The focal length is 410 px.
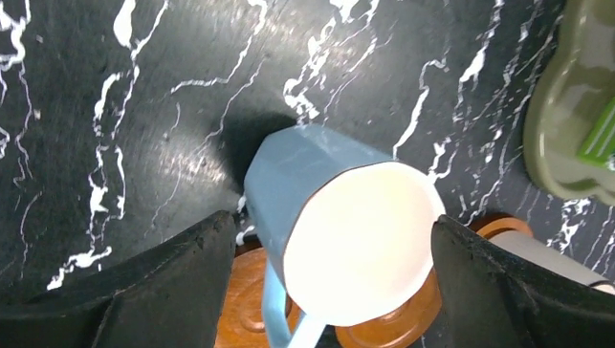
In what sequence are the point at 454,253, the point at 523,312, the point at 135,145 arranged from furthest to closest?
the point at 135,145 > the point at 454,253 > the point at 523,312

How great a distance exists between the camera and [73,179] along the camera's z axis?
0.238 metres

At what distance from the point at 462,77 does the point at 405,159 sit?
77 millimetres

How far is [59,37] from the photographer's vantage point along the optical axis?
21.3 centimetres

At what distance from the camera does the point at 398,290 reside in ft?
0.671

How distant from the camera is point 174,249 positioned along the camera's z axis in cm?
10.7

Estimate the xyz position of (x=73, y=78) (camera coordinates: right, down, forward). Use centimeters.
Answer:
(-12.1, -4.9, 22.1)

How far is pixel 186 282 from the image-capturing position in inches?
4.14

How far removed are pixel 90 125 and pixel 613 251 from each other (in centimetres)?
57.0

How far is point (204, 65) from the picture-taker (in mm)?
241

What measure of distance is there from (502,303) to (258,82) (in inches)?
8.05

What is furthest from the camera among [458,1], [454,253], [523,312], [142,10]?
[458,1]

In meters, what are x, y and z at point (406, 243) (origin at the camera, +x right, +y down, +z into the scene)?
(0.049, 0.034, 0.200)

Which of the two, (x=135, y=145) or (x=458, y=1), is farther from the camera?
(x=458, y=1)

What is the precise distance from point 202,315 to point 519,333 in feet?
0.266

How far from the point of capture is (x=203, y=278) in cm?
11.7

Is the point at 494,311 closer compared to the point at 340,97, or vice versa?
the point at 494,311

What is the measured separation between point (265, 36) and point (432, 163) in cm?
16.7

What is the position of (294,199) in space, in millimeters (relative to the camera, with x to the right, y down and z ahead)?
(-5, 11, 182)

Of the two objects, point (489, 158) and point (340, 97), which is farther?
point (489, 158)

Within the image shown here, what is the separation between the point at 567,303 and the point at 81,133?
23.8 cm

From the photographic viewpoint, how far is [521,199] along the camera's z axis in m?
0.384

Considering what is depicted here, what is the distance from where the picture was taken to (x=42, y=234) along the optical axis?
0.241 meters
